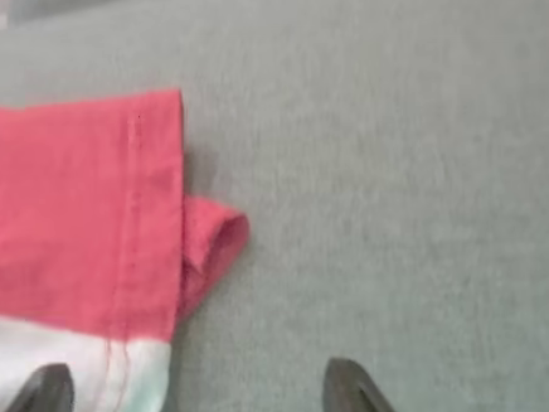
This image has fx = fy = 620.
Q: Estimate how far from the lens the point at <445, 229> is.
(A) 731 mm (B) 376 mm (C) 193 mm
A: (C) 193 mm
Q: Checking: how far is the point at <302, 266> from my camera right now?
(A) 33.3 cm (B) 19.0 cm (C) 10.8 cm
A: (B) 19.0 cm
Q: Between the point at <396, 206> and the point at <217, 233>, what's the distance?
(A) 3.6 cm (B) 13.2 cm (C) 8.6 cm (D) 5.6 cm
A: (D) 5.6 cm
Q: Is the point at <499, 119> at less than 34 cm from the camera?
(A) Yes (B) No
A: (A) Yes
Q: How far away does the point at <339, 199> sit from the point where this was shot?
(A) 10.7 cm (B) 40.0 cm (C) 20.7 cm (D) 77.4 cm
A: (C) 20.7 cm
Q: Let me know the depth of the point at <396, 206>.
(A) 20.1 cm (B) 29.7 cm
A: (A) 20.1 cm
